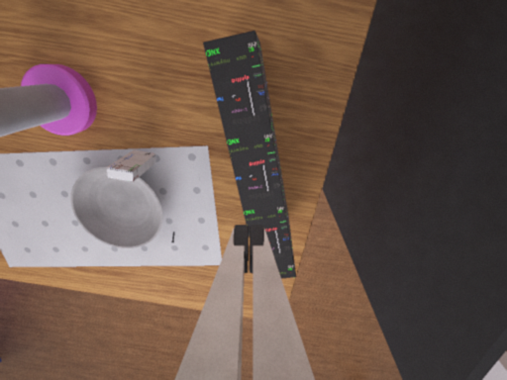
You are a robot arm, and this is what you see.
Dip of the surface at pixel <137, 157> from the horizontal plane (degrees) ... 90
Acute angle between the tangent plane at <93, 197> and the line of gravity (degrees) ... 58
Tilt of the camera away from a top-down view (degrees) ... 25
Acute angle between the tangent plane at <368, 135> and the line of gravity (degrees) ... 0
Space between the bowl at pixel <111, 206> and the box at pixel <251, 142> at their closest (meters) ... 0.139
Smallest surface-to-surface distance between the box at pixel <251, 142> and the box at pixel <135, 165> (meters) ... 0.133
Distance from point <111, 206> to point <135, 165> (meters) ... 0.130
